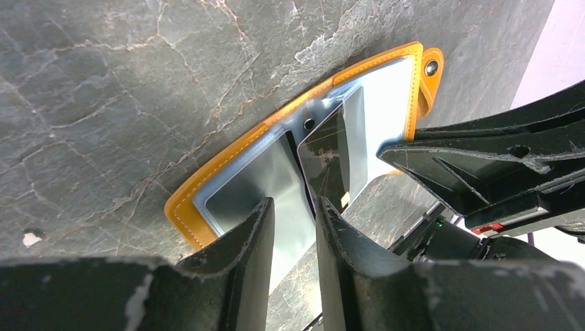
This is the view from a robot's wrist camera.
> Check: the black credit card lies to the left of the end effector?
no
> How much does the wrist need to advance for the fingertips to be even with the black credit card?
32 mm
